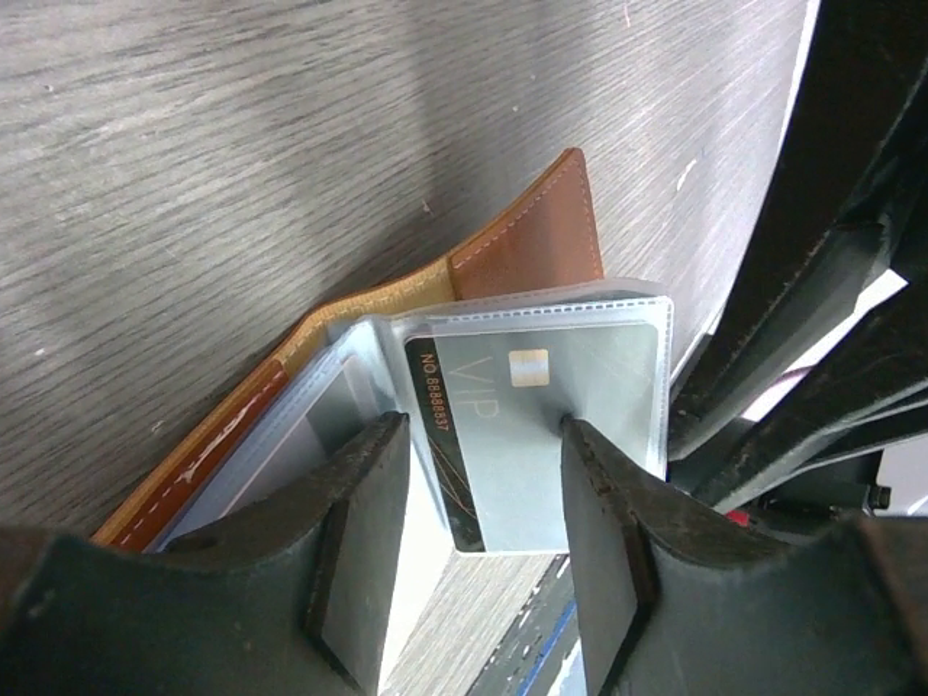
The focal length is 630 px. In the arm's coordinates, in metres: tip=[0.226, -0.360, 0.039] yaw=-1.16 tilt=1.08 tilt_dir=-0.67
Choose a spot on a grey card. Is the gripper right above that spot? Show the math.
Grey card: pixel (515, 422)
Where the gripper would land: (480, 426)
Offset right in the image ≈ 0.002 m
Offset up in the image ≈ 0.002 m
Image right, in the arm's axes = (cos(yaw), sin(yaw)) = (cos(-1.16), sin(-1.16)) = (0.399, -0.917)
Image up, in the arm's axes = (-sin(yaw), cos(yaw)) = (0.917, 0.399)
Move = offset right × image right + offset up × image up = 0.002 × (0.399, -0.917) + 0.002 × (0.917, 0.399) = (0.003, -0.001) m
Goal = tip + move = (0.226, -0.360) + (0.003, -0.001) = (0.229, -0.361) m
Length of the move = √(0.003² + (-0.001)²) = 0.003 m
Lined up (within 0.02 m)? 0.003 < 0.02, so yes
